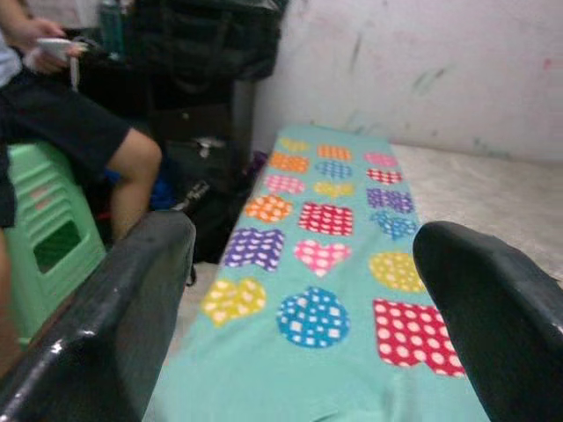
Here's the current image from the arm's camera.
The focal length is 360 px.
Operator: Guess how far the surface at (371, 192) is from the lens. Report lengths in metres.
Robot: 1.065
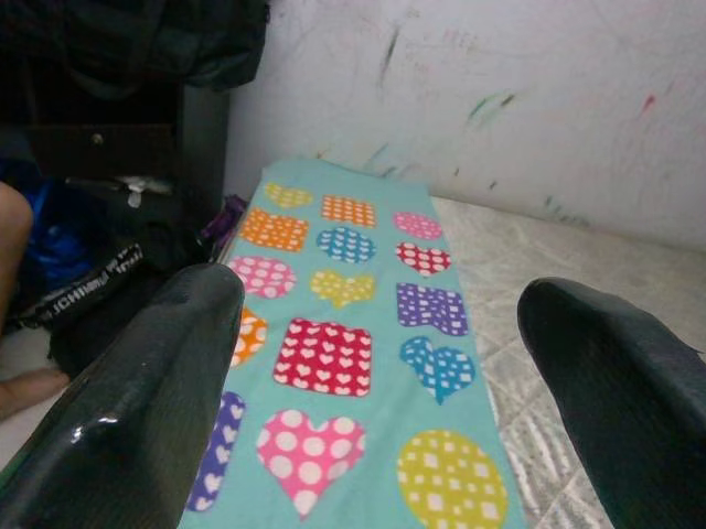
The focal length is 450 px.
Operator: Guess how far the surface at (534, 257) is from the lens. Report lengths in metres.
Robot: 1.110
